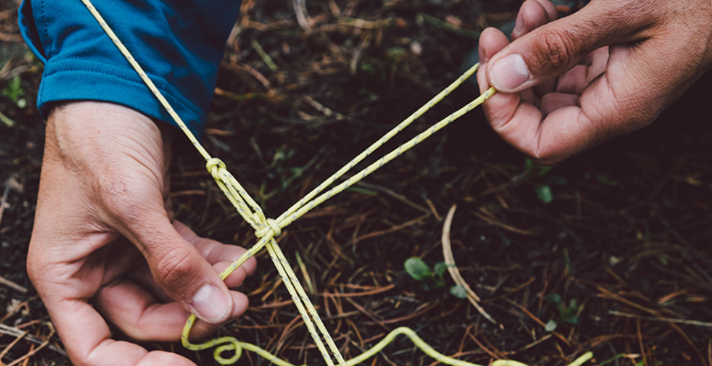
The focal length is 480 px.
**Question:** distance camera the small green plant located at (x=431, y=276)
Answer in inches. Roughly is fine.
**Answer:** 11 in.

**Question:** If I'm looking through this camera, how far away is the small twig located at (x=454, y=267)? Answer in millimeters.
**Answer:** 297 mm.

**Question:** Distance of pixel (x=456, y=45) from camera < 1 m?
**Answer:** Yes.

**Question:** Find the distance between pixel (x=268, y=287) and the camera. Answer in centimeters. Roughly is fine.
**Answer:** 30 cm.

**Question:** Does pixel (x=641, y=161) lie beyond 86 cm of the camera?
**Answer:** No.

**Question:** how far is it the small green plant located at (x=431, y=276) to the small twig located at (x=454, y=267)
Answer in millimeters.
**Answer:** 21 mm.

